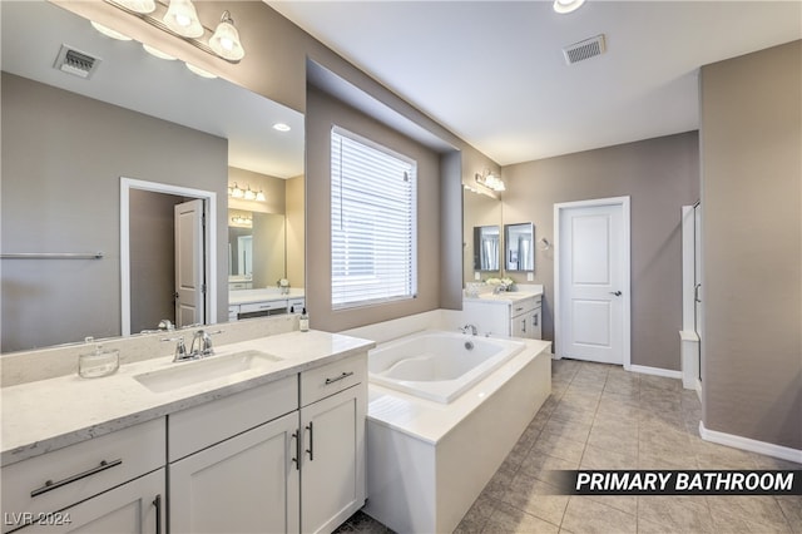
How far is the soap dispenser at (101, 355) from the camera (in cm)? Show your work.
Endpoints: (78, 358), (120, 358)
Physical size ≈ 15.0 cm
Apparent size = 120 - 78 = 42 px
Focal length ≈ 340 px
Depth = focal length × physical size / apparent size = 340 × 15.0 / 42 = 121.4 cm
